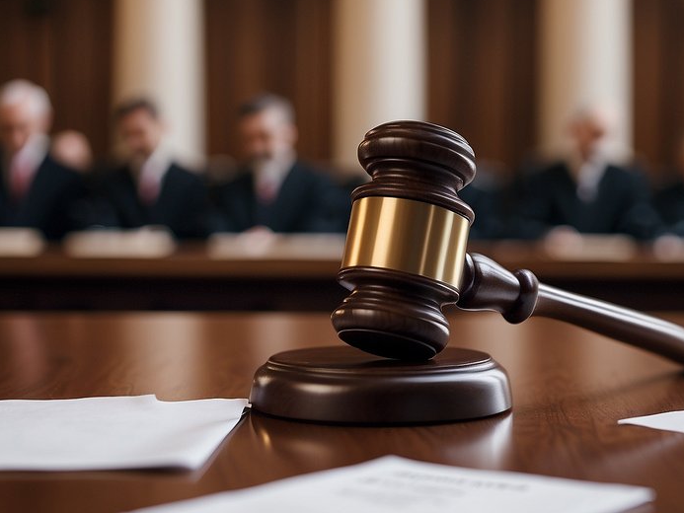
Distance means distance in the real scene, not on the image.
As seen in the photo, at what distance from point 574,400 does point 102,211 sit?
565 centimetres

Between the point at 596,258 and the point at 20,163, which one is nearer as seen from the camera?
the point at 596,258

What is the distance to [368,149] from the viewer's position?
0.87 m

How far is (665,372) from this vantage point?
3.76ft

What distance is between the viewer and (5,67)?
9.76m

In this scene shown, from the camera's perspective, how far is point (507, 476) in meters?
0.63

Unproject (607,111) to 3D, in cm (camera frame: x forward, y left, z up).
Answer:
(651, -166, 90)

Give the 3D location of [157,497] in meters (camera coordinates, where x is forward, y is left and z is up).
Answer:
(0.62, 0.11, -0.14)

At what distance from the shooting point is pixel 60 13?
9.68 metres

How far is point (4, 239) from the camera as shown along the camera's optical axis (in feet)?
14.7

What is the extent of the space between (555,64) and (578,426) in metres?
7.54

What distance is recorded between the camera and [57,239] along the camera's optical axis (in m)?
6.15

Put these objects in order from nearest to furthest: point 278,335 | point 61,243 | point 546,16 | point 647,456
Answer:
1. point 647,456
2. point 278,335
3. point 61,243
4. point 546,16

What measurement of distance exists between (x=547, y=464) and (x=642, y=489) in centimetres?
11

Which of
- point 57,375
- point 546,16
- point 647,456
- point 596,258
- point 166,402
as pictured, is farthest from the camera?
point 546,16

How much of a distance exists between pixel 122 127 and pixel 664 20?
5.39 m

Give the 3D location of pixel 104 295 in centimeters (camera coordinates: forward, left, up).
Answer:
(334, 74, -12)

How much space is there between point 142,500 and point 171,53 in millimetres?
7577

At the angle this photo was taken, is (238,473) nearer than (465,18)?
Yes

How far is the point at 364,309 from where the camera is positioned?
84 cm

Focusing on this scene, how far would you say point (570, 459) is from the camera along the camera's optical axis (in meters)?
0.72

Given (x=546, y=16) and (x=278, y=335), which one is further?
(x=546, y=16)

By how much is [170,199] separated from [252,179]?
506 mm
